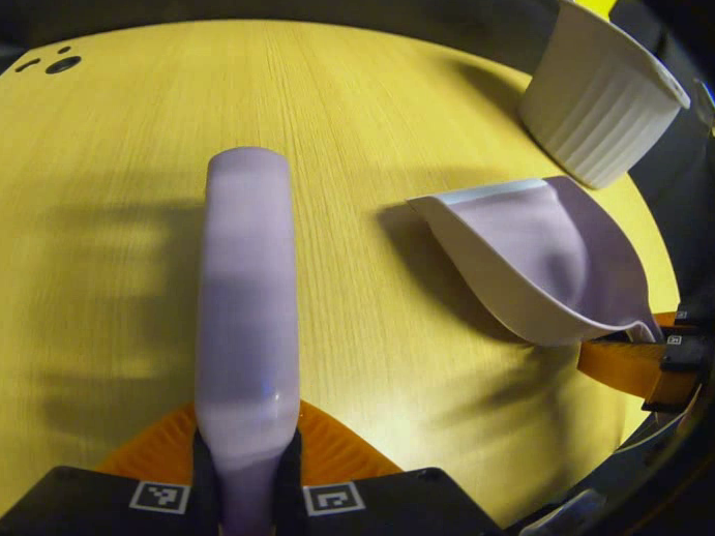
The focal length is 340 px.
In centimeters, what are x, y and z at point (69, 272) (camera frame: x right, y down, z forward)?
(-19.2, 0.7, 16.2)

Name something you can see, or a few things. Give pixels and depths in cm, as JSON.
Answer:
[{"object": "desk", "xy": [48, 289], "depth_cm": 15.1}, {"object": "small square black-and-white marker", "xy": [158, 496], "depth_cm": 5.3}]

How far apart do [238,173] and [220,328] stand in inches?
2.91

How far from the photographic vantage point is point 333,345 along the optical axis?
203 millimetres

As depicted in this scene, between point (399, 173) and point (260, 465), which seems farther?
point (399, 173)

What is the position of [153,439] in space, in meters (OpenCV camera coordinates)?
(-0.063, 0.069, 0.083)

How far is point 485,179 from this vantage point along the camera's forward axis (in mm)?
315

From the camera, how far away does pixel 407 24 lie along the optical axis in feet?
1.393

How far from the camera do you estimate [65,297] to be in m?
0.155

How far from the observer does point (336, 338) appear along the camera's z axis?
0.205 metres

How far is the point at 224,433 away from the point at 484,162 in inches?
13.97

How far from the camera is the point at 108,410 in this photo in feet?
0.456

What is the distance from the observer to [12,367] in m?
0.120

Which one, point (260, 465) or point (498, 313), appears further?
point (498, 313)

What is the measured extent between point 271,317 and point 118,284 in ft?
0.454

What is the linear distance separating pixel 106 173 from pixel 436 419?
0.330 metres

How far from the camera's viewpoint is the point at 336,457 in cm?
9.2

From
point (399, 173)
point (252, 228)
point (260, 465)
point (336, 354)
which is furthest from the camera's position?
point (399, 173)
